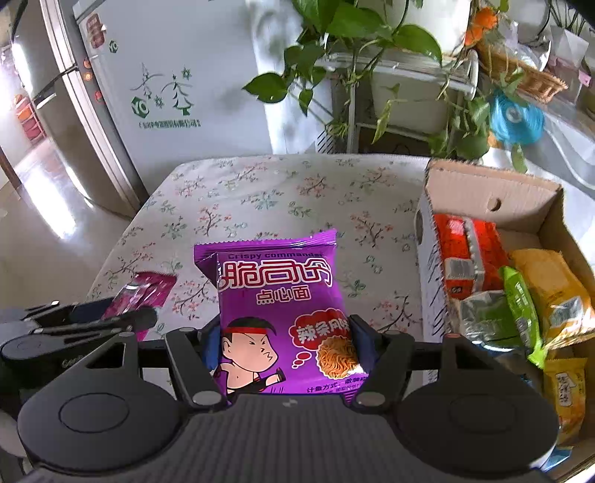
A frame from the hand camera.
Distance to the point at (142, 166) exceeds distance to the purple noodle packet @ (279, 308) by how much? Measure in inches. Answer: 22.4 inches
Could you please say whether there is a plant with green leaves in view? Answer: Yes, there is a plant with green leaves in view.
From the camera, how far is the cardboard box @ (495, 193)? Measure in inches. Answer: 9.3 inches
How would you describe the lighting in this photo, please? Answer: Indoor and fairly bright
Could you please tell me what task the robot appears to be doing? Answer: It seems to be picking up and moving a snack packet with its gripper.
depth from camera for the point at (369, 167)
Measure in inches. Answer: 15.7 inches
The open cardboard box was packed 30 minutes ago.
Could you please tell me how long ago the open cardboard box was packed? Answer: The open cardboard box was packed 30 minutes ago.
